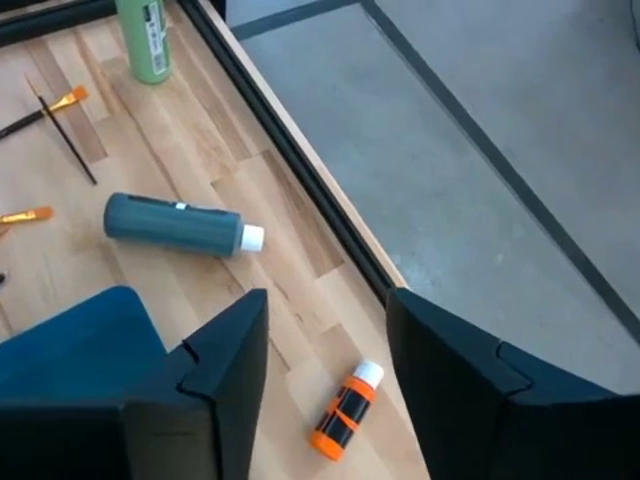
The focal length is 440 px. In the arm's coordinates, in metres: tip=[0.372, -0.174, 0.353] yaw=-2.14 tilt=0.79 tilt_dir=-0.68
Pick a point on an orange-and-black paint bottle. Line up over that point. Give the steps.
Orange-and-black paint bottle: at (347, 408)
Where the gripper would land: (264, 401)
Gap right in the picture: about 0.078 m
Gap up in the picture: about -0.007 m
Picture right, in the arm's axes = (cos(yaw), sin(yaw)) = (cos(-2.14), sin(-2.14)) = (-0.539, -0.842)
Picture up, in the arm's axes = (-sin(yaw), cos(yaw)) = (0.842, -0.539)
Move = gap right * picture right + gap up * picture up = 0.078 * (-0.539, -0.842) + (-0.007) * (0.842, -0.539) = (-0.048, -0.062) m
New position = tip + move = (0.372, -0.174) + (-0.048, -0.062) = (0.324, -0.236) m
Length of the move = sqrt((-0.048)^2 + (-0.062)^2) = 0.078 m
Lined up before the move (within 0.02 m)? 0.078 >= 0.02, so no
